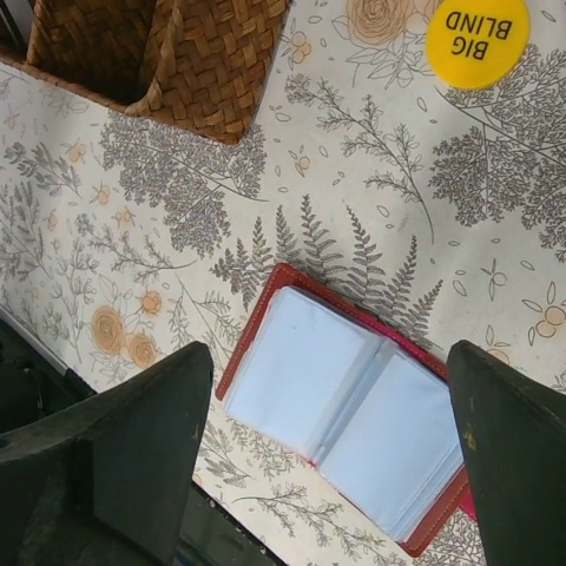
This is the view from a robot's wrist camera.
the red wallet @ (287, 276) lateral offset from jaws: Left by 26 mm.
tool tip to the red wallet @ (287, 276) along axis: 120 mm.
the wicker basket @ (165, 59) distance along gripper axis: 162 mm.
